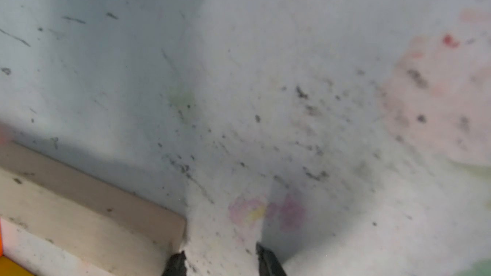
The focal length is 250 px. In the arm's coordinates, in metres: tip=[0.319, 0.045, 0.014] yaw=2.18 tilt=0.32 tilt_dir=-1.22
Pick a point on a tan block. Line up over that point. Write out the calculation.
Tan block: at (75, 206)
Where the gripper would land: (219, 255)
Offset right in the picture ≈ -0.053 m
Offset up in the picture ≈ 0.020 m
Picture right, in the arm's axes = (cos(yaw), sin(yaw)) = (cos(2.18), sin(2.18)) = (-0.572, 0.820)
Picture up, in the arm's axes = (-sin(yaw), cos(yaw)) = (-0.820, -0.572)
Move = offset right × picture right + offset up × picture up = -0.053 × (-0.572, 0.820) + 0.020 × (-0.820, -0.572) = (0.014, -0.055) m
New position = tip + move = (0.319, 0.045) + (0.014, -0.055) = (0.333, -0.010) m
Distance to move = √(0.014² + (-0.055)²) = 0.057 m
Lined up before the move (within 0.02 m)? 0.057 ≥ 0.02, so no
